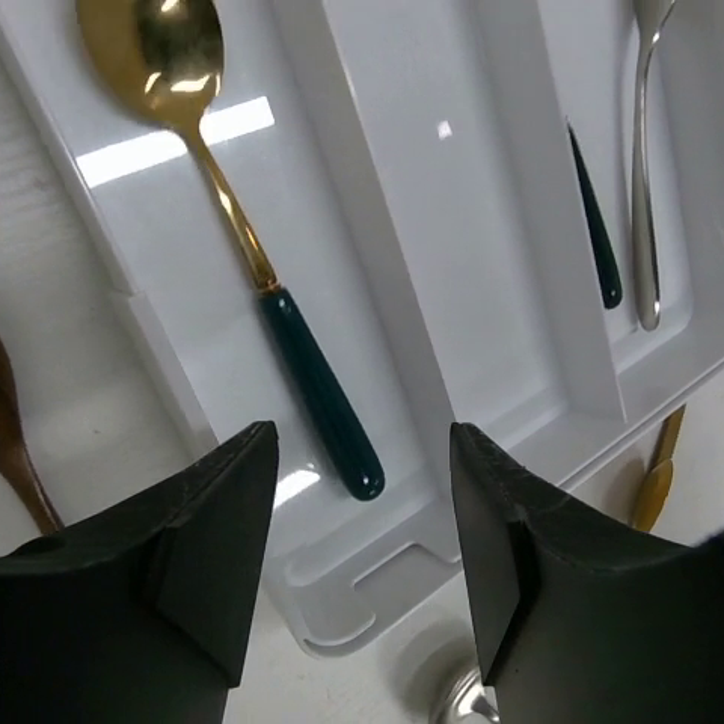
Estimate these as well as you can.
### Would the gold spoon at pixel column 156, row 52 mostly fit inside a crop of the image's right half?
no

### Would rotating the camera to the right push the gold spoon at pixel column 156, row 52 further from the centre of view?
yes

